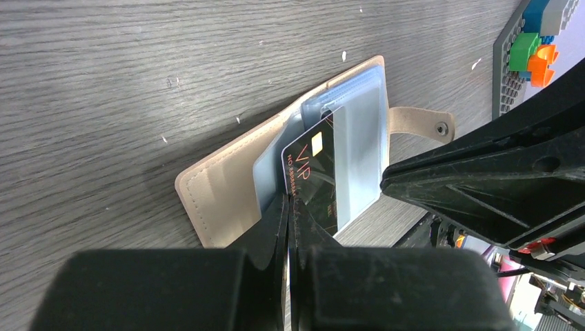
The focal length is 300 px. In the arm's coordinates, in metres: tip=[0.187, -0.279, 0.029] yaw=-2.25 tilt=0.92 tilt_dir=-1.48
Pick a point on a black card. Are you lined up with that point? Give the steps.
Black card: pixel (310, 153)
Where the gripper would land if lowered straight down: (264, 193)
Gap right in the picture ≈ 0.016 m
Gap up in the picture ≈ 0.023 m
Picture right, in the arm's axes = (cos(yaw), sin(yaw)) = (cos(-2.25), sin(-2.25)) = (-0.628, -0.778)
Picture up, in the arm's axes = (-sin(yaw), cos(yaw)) = (0.778, -0.628)
Move = gap right * picture right + gap up * picture up = 0.016 * (-0.628, -0.778) + 0.023 * (0.778, -0.628) = (0.008, -0.027) m
Goal = tip + move = (0.187, -0.279) + (0.008, -0.027) = (0.195, -0.306) m
Length of the move = sqrt(0.008^2 + (-0.027)^2) = 0.028 m
Lined up (within 0.02 m)? 0.028 >= 0.02, so no
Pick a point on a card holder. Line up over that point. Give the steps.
Card holder: pixel (214, 184)
Where the gripper would land if lowered straight down: (264, 193)
Gap right in the picture ≈ -0.033 m
Gap up in the picture ≈ 0.016 m
Picture right, in the arm's axes = (cos(yaw), sin(yaw)) = (cos(-2.25), sin(-2.25)) = (-0.628, -0.778)
Picture up, in the arm's axes = (-sin(yaw), cos(yaw)) = (0.778, -0.628)
Move = gap right * picture right + gap up * picture up = -0.033 * (-0.628, -0.778) + 0.016 * (0.778, -0.628) = (0.033, 0.016) m
Goal = tip + move = (0.187, -0.279) + (0.033, 0.016) = (0.220, -0.263) m
Length of the move = sqrt(0.033^2 + 0.016^2) = 0.037 m
Lined up already (within 0.02 m)? 0.037 >= 0.02, so no
